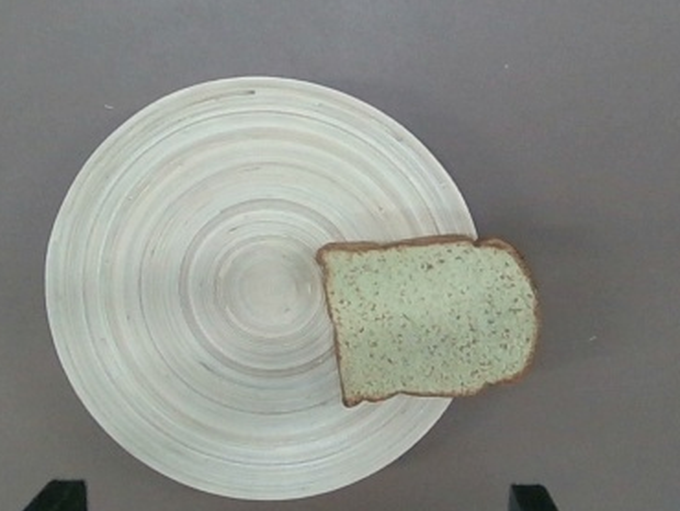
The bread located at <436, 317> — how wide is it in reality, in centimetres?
13.8 cm.

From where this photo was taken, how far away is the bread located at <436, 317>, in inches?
18.8 in.

